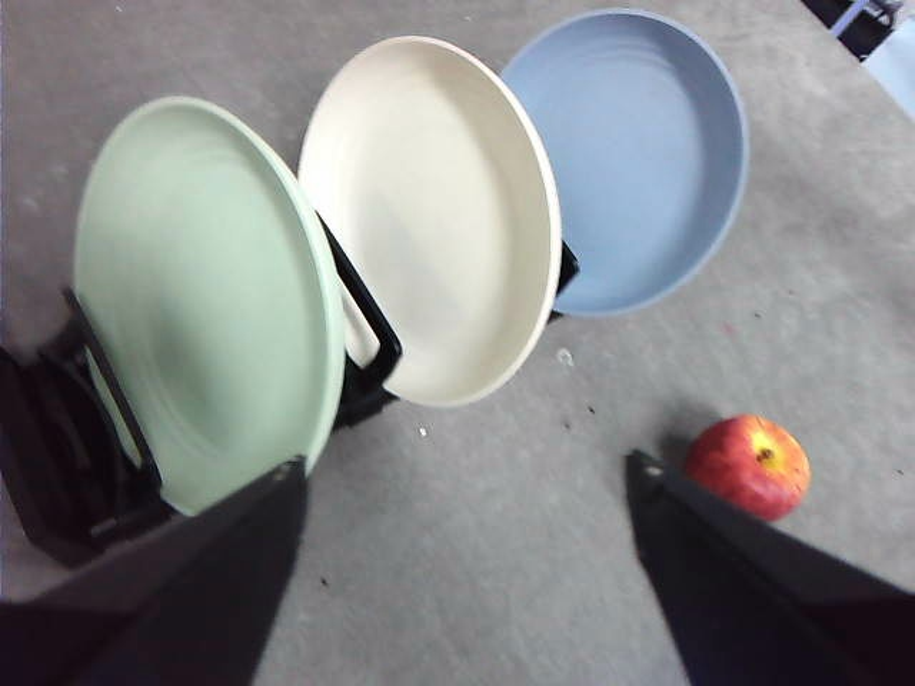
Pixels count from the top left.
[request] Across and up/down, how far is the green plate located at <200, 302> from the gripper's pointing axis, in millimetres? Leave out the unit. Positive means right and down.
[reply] [-142, 28]
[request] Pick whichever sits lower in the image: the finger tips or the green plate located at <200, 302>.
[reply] the finger tips
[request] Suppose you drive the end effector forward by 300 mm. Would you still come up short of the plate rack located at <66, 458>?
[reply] no
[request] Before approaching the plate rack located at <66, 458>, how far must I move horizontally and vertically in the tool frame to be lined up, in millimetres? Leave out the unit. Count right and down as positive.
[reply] [-211, 105]
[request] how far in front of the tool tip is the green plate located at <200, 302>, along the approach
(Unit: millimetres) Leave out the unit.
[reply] 223
